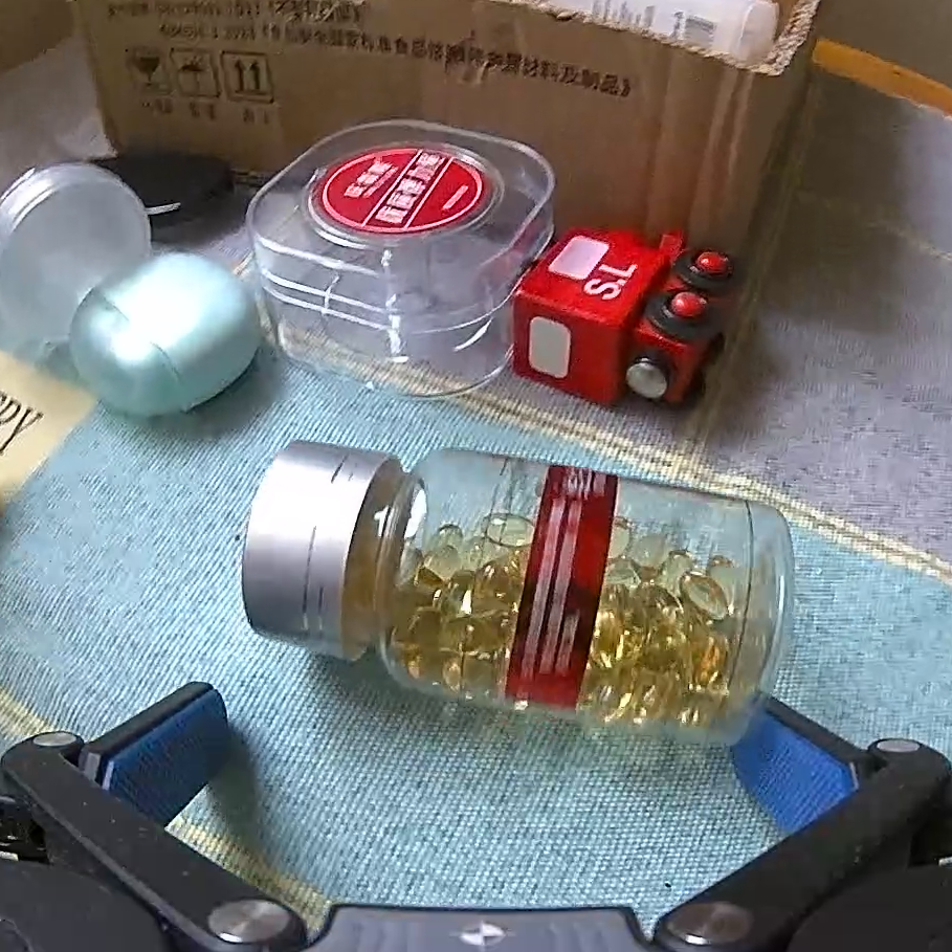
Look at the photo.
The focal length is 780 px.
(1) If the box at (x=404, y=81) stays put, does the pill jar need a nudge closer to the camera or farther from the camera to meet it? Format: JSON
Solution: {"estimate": "farther"}
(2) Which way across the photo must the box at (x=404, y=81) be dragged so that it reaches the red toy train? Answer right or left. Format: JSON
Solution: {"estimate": "right"}
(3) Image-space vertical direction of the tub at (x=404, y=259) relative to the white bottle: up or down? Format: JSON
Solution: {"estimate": "down"}
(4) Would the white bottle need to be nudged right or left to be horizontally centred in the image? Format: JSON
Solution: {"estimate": "left"}
